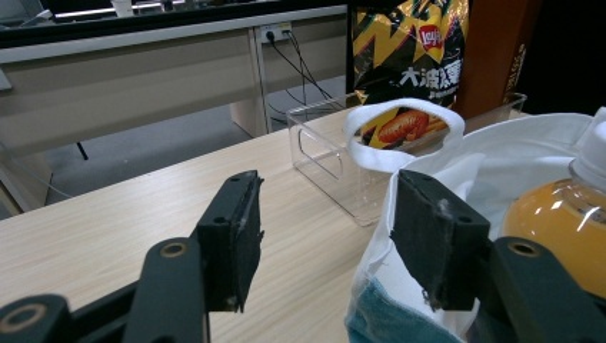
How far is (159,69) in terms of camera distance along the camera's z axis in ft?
4.446

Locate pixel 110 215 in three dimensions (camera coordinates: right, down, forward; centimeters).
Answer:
(-22.2, 5.0, 35.7)

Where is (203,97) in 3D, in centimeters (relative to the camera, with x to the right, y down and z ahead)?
(-48.4, -35.9, 151.3)

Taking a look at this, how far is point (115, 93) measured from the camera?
130.2 centimetres

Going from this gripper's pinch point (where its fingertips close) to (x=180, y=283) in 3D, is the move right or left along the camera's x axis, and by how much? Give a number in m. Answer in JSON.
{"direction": "left", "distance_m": 0.032}

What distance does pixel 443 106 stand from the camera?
1.186 ft

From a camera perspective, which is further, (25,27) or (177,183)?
(25,27)

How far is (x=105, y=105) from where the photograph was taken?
1299 mm

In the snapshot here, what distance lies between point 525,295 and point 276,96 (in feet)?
7.499

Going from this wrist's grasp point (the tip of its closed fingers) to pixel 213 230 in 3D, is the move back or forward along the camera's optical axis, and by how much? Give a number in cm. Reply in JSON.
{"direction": "back", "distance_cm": 4.2}

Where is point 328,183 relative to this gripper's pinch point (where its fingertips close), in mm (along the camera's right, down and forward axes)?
(21, 7, 266)

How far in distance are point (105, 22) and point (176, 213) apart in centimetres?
73.7

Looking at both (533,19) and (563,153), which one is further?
(533,19)

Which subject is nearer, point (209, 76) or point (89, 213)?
point (89, 213)

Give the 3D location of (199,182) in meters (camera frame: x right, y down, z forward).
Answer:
(-0.135, 0.014, 0.405)

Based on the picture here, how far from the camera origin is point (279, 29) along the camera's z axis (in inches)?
60.45

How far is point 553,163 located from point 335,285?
0.661 ft

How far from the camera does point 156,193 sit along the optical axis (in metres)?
0.388

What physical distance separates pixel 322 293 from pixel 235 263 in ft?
0.651

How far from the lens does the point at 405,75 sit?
0.351 metres

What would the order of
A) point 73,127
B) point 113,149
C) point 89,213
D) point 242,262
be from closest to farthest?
point 242,262
point 89,213
point 73,127
point 113,149

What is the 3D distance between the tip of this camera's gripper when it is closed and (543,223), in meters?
0.087

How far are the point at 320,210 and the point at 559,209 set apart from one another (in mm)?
238

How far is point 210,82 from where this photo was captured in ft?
4.917

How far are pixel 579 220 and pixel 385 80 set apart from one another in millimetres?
280

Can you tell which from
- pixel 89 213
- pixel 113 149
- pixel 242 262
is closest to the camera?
pixel 242 262

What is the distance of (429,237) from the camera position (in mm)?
80
